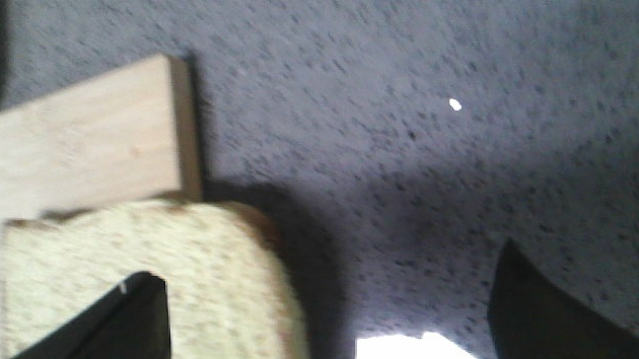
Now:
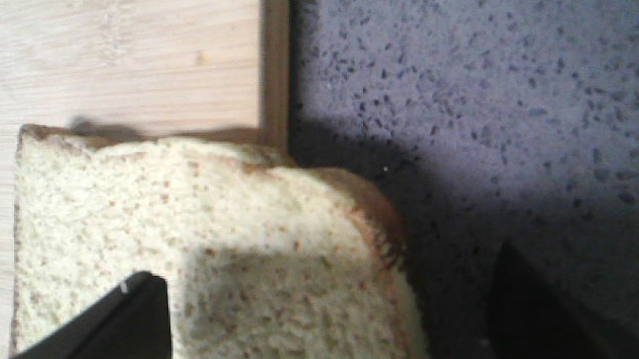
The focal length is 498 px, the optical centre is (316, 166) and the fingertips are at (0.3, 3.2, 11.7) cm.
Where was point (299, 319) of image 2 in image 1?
[213, 298]
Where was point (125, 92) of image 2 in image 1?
[79, 185]
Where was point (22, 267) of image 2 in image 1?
[8, 327]
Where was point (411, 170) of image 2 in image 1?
[283, 199]
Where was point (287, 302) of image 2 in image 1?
[205, 290]
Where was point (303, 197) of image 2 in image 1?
[208, 219]
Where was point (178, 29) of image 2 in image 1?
[116, 136]
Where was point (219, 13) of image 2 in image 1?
[145, 121]
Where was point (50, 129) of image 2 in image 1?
[26, 220]
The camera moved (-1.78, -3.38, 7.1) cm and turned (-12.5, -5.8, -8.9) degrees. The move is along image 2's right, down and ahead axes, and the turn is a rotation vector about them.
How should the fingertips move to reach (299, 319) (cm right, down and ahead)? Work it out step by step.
In image 1: (213, 298)
Lens distortion: small
With the camera's turn undone = (213, 298) rotated by (12.5, 5.8, 8.9) degrees = (257, 173)
Shift in y = 173 - 319 = -146 px
Pixels from centre = 173 - 166 = 7 px
Depth = (focal length · move down - pixels from centre · move ahead) / shift = (498 · (-3.38) - 7 · 7.1) / (-146) = (-1683.24 - 49.7) / (-146) = -1732.94 / (-146) = 11.9 cm
Right of the camera = (x - centre x) · depth / focal length = (299 - 316) · 11.9 / 498 = -0.4 cm
Down from the camera = (y - centre y) · depth / focal length = (319 - 166) · 11.9 / 498 = 3.7 cm
From the fingertips = (right, down, depth) - fingertips = (-0.4, 3.7, 11.9) - (0.3, 3.2, 11.7) = (-0.7, 0.5, 0.2) cm
Between the fingers? yes
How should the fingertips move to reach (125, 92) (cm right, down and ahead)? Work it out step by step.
In image 1: (79, 185)
Lens distortion: small
With the camera's turn undone = (79, 185) rotated by (12.5, 5.8, 8.9) degrees = (142, 44)
Shift in y = 44 - 92 = -48 px
Pixels from centre = 44 - 166 = -122 px
Depth = (focal length · move down - pixels from centre · move ahead) / shift = (498 · (-3.38) - (-122) · 7.1) / (-48) = (-1683.24 - (-866.2)) / (-48) = -817.04 / (-48) = 17.0 cm
Right of the camera = (x - centre x) · depth / focal length = (125 - 316) · 17.0 / 498 = -6.5 cm
Down from the camera = (y - centre y) · depth / focal length = (92 - 166) · 17.0 / 498 = -2.5 cm
From the fingertips = (right, down, depth) - fingertips = (-6.5, -2.5, 17.0) - (0.3, 3.2, 11.7) = (-6.8, -5.7, 5.3) cm
Between the fingers? no
